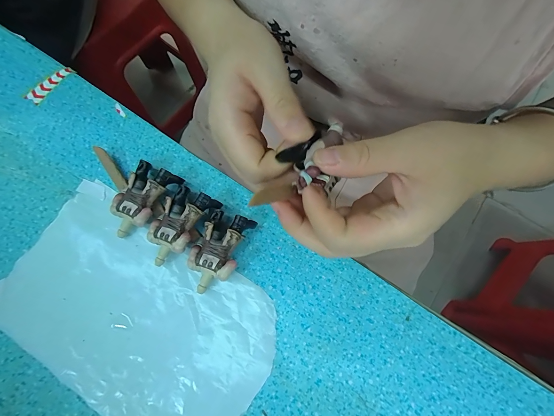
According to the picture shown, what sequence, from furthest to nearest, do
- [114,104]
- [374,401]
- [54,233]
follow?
1. [114,104]
2. [54,233]
3. [374,401]

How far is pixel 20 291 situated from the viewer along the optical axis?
0.19 metres

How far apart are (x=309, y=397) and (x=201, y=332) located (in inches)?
3.32

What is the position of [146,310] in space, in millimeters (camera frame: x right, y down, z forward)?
(-94, 73, 195)

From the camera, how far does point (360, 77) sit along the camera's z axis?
0.657 feet

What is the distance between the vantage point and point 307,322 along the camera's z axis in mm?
196

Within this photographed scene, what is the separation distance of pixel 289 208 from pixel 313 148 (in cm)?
3.8

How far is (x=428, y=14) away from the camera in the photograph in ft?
0.49

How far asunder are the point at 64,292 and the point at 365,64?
10.41 inches

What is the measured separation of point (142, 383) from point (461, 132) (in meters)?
0.25

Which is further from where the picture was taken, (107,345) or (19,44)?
(19,44)

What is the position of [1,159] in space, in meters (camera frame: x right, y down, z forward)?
(-0.227, -0.040, 0.225)

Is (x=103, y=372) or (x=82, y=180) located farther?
(x=82, y=180)

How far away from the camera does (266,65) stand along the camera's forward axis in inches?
6.38

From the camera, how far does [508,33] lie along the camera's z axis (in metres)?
0.14

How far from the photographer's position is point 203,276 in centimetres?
19.4

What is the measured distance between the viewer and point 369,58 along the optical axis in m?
0.18

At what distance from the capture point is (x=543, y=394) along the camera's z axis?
184mm

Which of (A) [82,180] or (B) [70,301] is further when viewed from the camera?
(A) [82,180]

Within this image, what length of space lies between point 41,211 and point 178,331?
146 mm

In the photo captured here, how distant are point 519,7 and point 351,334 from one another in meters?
0.21

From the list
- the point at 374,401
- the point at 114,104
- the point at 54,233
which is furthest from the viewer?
the point at 114,104

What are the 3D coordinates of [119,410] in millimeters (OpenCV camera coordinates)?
(-102, 131, 176)
